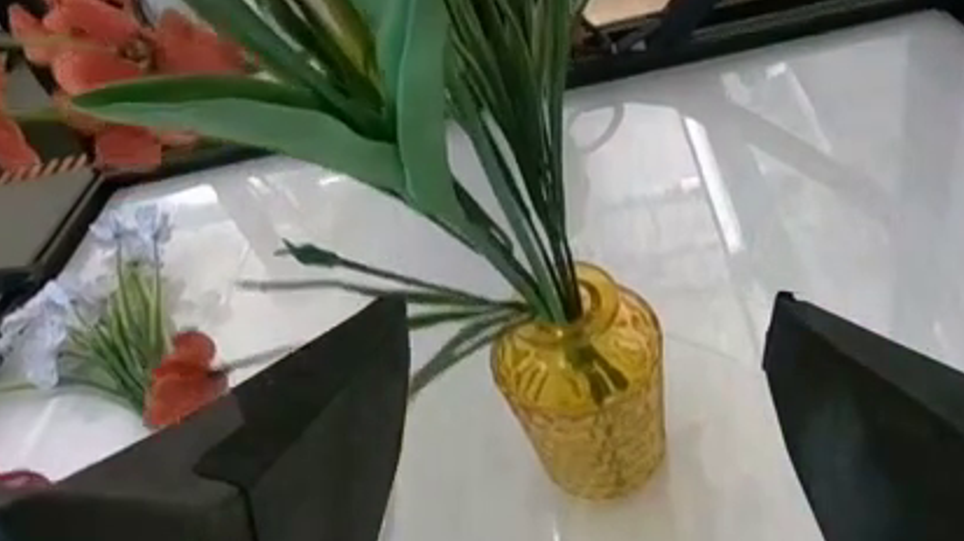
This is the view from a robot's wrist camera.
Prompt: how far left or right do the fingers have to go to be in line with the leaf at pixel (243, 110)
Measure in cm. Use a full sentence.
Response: Measured sideways from the fingers, the position of the leaf at pixel (243, 110) is 7 cm left.

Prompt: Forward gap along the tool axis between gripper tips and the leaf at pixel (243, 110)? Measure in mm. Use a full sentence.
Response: The remaining forward travel before the fingers are even with the leaf at pixel (243, 110) is 61 mm.

